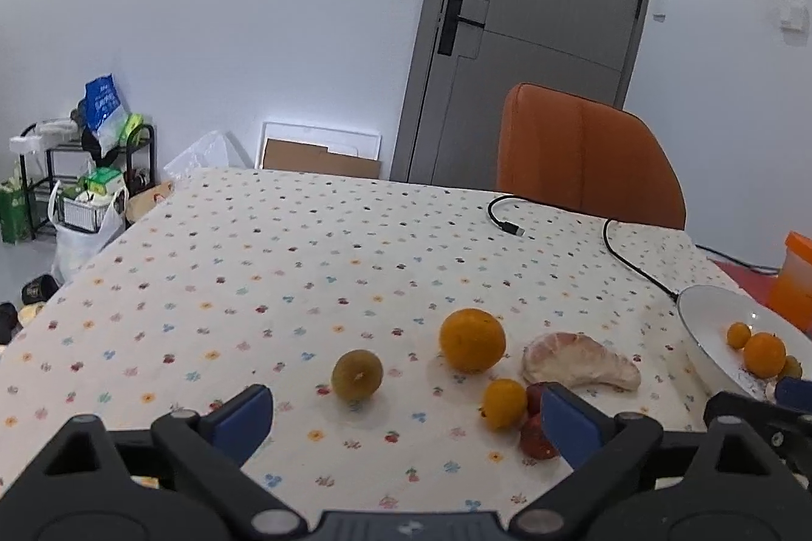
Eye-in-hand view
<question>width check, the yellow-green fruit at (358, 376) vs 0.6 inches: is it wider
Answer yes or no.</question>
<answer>Yes</answer>
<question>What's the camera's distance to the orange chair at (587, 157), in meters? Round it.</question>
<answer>Approximately 0.75 meters.</answer>
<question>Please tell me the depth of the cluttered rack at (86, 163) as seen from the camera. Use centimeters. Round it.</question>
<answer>I'd say 152 centimeters.</answer>
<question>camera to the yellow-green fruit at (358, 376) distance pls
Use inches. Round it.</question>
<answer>Roughly 9 inches.</answer>
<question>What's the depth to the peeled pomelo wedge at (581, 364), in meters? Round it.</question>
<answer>Depth: 0.27 meters.</answer>
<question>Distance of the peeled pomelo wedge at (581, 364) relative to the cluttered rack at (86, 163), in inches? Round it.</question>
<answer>Close to 80 inches.</answer>
